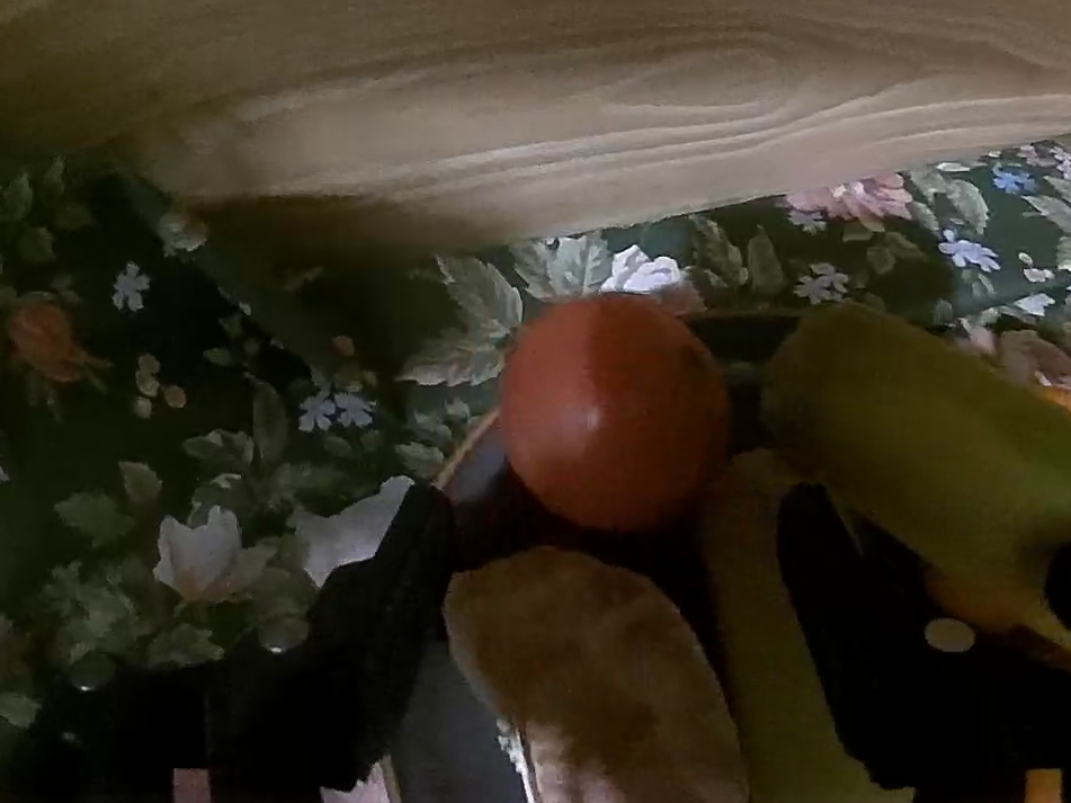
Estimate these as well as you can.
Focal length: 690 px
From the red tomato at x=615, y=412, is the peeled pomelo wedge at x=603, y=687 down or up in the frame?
down
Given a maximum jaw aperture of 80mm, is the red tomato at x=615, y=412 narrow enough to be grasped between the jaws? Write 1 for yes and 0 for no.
1
